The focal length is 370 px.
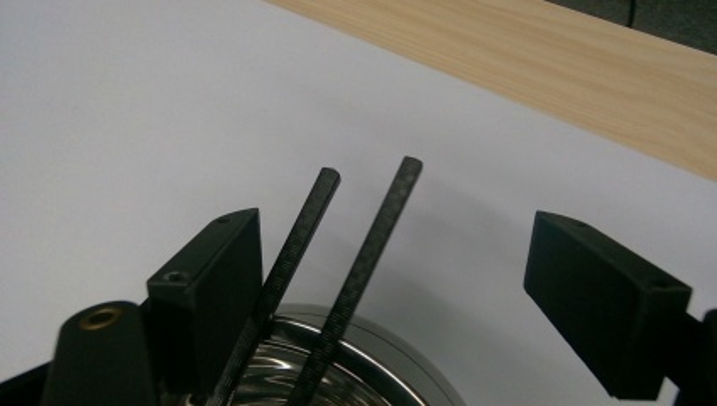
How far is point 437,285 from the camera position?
157 millimetres

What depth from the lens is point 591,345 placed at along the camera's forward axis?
0.254 ft

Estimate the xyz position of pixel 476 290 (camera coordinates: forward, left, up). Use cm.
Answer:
(15.5, -5.0, -3.6)

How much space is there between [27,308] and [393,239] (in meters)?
0.170

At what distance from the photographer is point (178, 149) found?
191 mm

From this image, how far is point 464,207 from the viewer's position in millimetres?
168

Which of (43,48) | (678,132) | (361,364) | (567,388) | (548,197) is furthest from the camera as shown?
(43,48)

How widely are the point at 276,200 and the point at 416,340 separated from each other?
90 mm

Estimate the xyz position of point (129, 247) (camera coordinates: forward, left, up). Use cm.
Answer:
(17.3, 10.8, -2.1)

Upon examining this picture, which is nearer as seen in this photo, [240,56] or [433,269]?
[433,269]

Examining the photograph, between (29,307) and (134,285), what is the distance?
0.049 meters

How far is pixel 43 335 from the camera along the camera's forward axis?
0.162 m

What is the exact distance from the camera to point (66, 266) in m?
0.173

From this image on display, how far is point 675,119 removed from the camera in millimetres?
200

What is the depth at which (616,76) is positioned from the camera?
0.212 meters

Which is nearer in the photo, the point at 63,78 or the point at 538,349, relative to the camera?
the point at 538,349

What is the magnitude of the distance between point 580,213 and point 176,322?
0.165 meters

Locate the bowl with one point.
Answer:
[406,359]
